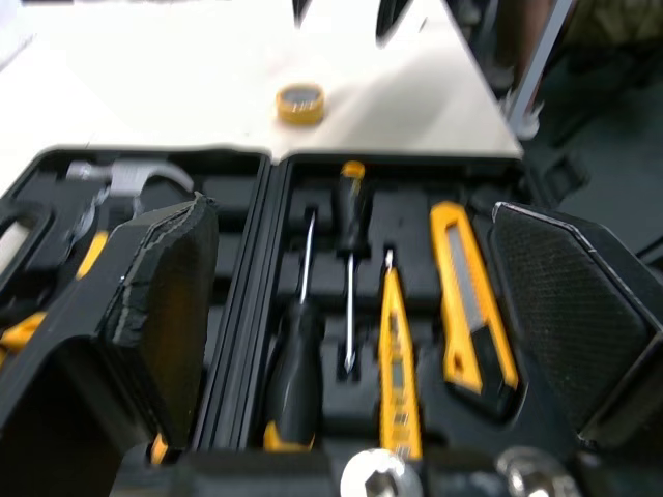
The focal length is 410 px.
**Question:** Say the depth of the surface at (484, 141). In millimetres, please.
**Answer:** The surface at (484, 141) lies at roughly 319 millimetres from the camera.

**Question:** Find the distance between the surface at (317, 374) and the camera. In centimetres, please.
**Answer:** Seen from the camera, the surface at (317, 374) lies at a depth of 18.4 centimetres.

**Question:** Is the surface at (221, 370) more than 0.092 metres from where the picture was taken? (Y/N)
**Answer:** Y

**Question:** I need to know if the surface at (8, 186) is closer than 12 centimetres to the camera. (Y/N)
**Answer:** N

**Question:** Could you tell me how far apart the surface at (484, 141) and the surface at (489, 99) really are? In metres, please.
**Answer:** The 3D distance between the surface at (484, 141) and the surface at (489, 99) comes to 0.067 metres.

